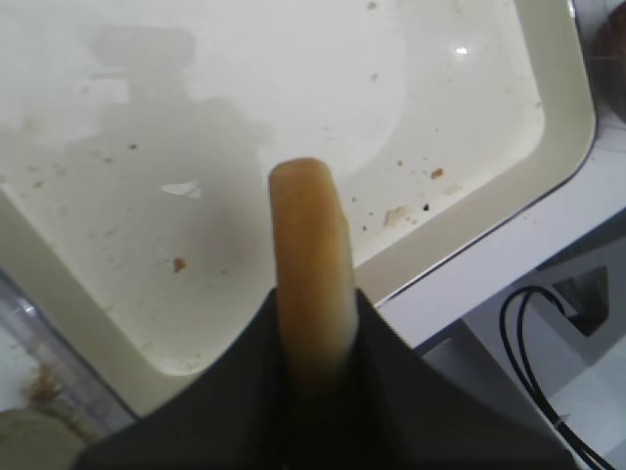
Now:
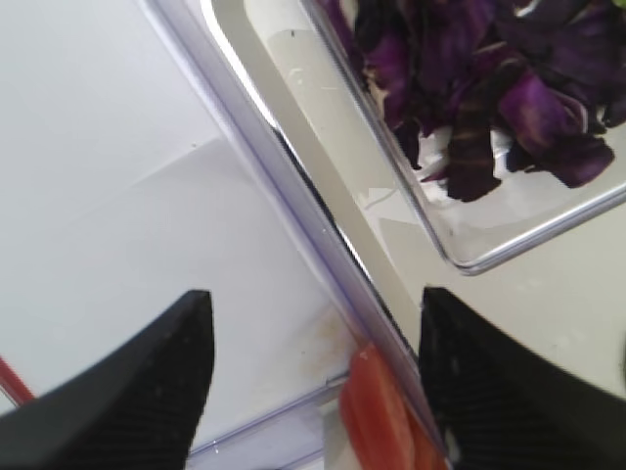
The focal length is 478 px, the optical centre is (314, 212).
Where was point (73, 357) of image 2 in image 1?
out of view
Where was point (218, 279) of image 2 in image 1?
out of view
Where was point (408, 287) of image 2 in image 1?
out of view
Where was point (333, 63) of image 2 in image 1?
out of view
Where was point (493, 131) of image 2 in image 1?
out of view
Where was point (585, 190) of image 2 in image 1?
out of view
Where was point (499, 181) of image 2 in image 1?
out of view
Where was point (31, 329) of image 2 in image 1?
out of view
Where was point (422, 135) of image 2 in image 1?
out of view
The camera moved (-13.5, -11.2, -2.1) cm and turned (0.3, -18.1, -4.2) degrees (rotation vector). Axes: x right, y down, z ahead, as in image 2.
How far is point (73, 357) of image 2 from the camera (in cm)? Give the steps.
In image 1: out of view, so can't triangulate
Depth ~ 23.2 cm
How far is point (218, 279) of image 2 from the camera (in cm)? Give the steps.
In image 1: out of view, so can't triangulate
Depth ~ 21.8 cm
